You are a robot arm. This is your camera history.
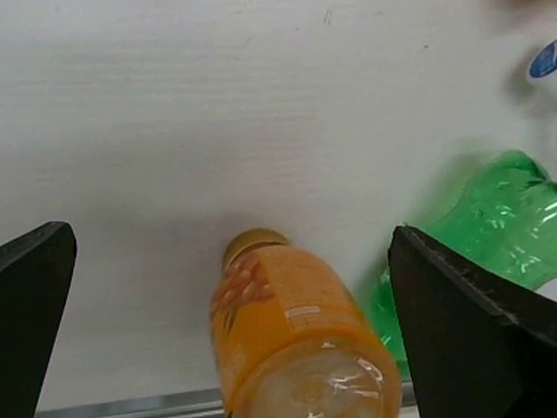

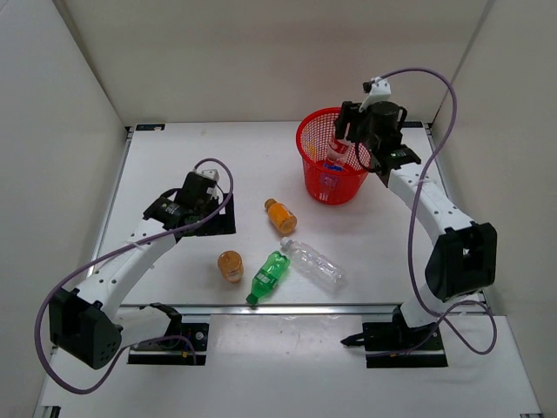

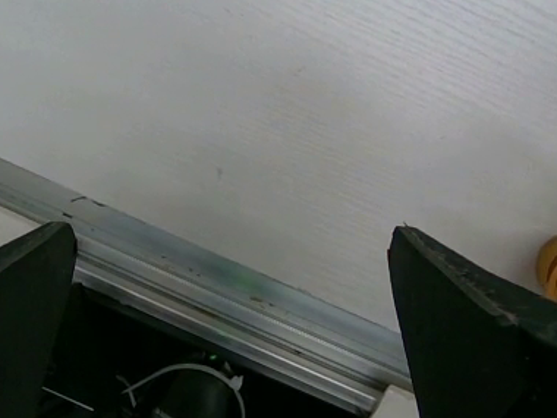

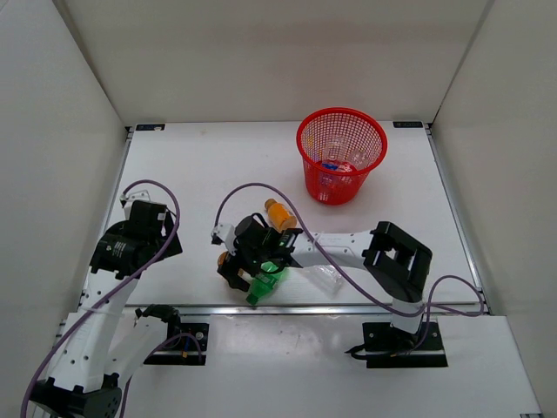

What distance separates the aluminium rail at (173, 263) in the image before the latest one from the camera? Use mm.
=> Roughly 343 mm.
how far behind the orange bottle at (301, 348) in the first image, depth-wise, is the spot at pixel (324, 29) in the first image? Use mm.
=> The spot at pixel (324, 29) in the first image sits 76 mm further back.
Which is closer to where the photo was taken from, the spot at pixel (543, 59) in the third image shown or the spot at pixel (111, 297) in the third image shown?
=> The spot at pixel (543, 59) in the third image shown is the nearer one.
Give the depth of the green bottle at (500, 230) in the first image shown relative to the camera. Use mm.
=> Roughly 268 mm from the viewpoint.
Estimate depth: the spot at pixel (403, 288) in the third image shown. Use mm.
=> Roughly 138 mm.
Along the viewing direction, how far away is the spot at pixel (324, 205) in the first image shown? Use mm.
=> I'd say 303 mm.
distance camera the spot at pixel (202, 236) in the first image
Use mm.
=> 294 mm or so.
